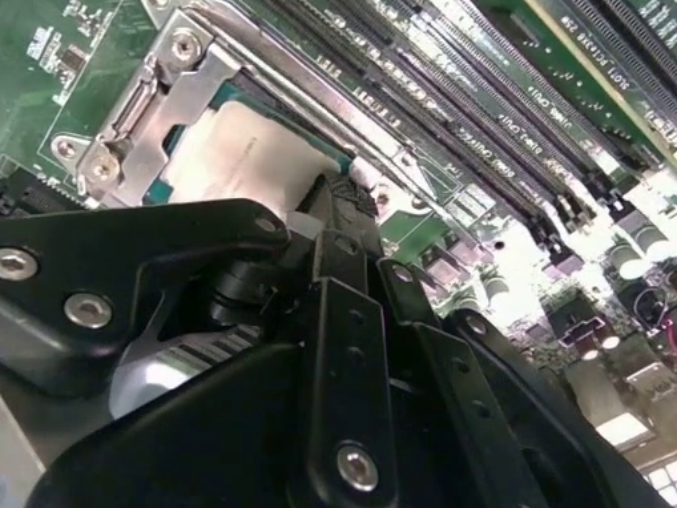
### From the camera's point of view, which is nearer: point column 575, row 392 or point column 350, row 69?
point column 350, row 69

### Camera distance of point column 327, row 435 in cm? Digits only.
6.6

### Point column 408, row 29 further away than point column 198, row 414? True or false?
True

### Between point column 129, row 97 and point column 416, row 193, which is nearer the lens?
point column 129, row 97

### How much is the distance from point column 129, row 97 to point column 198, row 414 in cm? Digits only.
10.5

